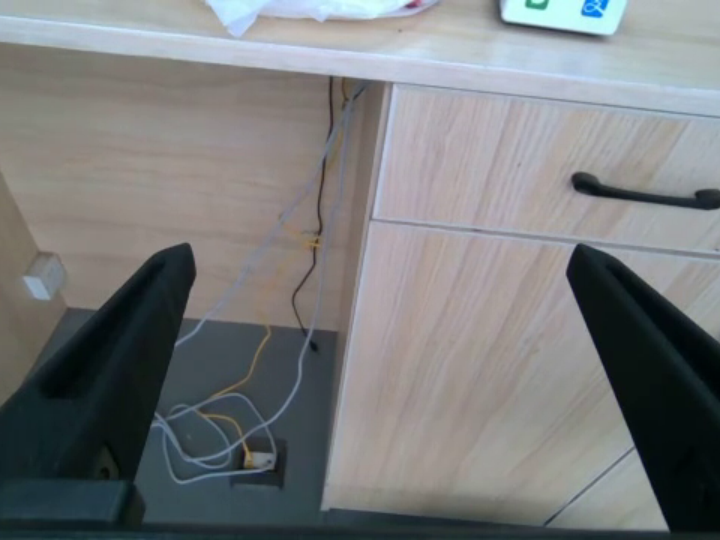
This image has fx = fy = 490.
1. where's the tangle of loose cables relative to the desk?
The tangled cables are on the floor under the desk.
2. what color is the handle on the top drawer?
black
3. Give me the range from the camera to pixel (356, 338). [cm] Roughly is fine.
58
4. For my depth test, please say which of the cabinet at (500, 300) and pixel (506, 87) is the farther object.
cabinet at (500, 300)
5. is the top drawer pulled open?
no, it's closed
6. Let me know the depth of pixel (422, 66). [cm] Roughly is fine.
35
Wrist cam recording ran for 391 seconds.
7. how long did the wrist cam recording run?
391 seconds
